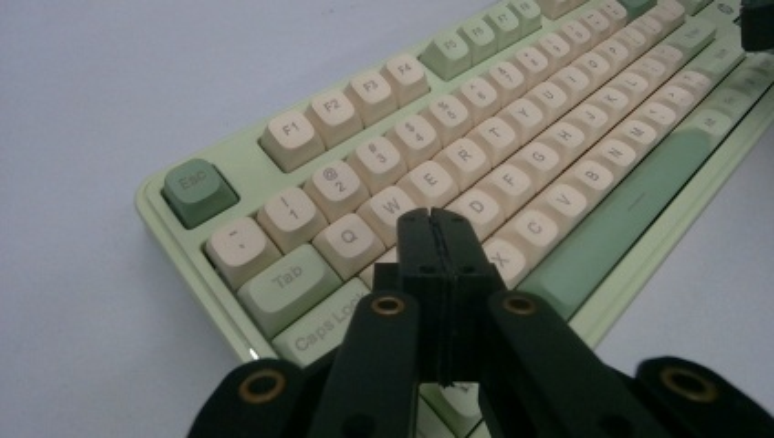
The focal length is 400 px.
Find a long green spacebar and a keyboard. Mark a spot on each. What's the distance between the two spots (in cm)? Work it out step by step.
Long green spacebar: at (568, 274), depth ≈ 13.1 cm
Keyboard: at (564, 123), depth ≈ 16.8 cm
Offset in the image plane ≈ 6.1 cm
Depth offset = 16.8 - 13.1 = 3.7 cm
Total distance = √(offset in the image plane² + depth offset²) = √(6.1² + 3.7²) = 7.1 cm
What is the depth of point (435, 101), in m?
0.16
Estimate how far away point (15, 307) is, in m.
0.14
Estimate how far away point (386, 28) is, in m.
0.25
